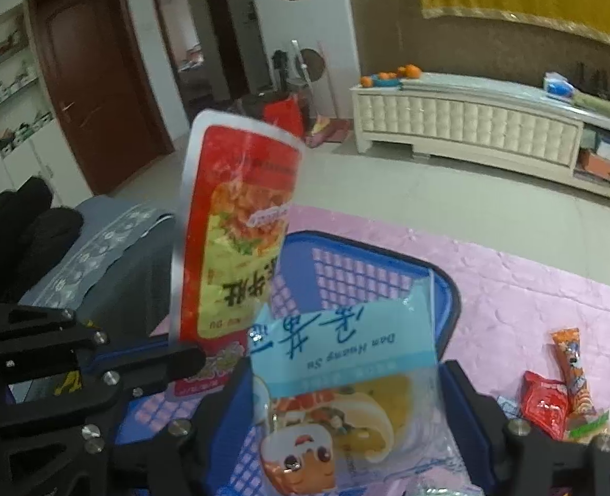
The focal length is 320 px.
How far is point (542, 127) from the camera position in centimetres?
101.8

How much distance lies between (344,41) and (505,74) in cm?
92.3

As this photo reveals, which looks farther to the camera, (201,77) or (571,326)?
(201,77)

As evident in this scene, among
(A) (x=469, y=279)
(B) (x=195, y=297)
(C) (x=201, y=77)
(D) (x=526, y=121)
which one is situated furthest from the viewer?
(C) (x=201, y=77)

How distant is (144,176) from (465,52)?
240.4 cm

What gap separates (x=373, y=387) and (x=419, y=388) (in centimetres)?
1.5

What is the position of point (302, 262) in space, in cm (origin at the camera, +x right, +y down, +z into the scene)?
(-0.3, 1.4, 30.6)

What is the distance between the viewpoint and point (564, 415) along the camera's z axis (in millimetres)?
188

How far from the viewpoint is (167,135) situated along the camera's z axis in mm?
2541

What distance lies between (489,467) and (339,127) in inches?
81.54

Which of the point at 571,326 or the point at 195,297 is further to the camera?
the point at 571,326

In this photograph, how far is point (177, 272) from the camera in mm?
134

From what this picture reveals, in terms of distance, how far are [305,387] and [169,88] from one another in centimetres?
301.1

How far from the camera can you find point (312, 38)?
5.464ft

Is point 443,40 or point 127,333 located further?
point 443,40

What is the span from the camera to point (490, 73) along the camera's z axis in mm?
1282

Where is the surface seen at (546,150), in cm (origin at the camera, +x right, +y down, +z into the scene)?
(103.8, -46.9, 106.9)

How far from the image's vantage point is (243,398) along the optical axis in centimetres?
9.3

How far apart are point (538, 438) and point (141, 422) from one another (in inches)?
10.28

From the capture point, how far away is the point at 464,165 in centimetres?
137.8

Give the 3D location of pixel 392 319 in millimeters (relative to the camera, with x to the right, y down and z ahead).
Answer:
(30, 25, 106)

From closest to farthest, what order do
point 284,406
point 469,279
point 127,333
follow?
point 284,406
point 469,279
point 127,333

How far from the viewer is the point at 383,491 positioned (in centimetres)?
20.9
